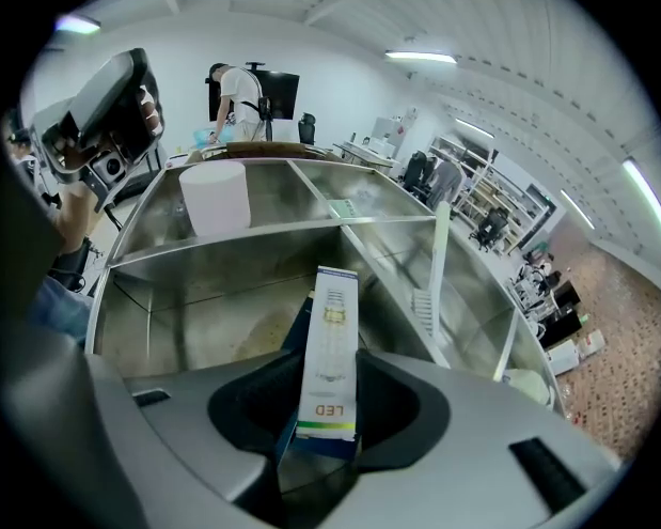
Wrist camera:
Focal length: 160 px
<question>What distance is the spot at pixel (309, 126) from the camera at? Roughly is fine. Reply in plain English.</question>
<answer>Roughly 6 ft from the viewpoint.</answer>
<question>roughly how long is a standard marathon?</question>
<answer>a marathon is about 42.2 kilometres, or 26.2 miles.</answer>
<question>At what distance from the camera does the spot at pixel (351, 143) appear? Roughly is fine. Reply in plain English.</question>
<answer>The depth is 9 ft.</answer>
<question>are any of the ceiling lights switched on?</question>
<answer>yes, several are on</answer>
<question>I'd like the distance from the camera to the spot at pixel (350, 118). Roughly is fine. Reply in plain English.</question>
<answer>The depth is 8 ft.</answer>
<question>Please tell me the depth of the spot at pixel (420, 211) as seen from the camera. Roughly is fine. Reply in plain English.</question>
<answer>About 1 ft from the camera.</answer>
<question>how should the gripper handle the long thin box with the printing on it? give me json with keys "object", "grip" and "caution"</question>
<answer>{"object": "long thin printed box", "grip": "hold it gently by its long sides", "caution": "don't squeeze hard or drop it, since the cardboard can crush and the contents may be fragile"}</answer>
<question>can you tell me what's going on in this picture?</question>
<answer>a wide fisheye view from a gripper shows a metal bin split into compartments with a few items in and around it, inside a bright white workshop or office where someone in a cap is leaning over in the background.</answer>
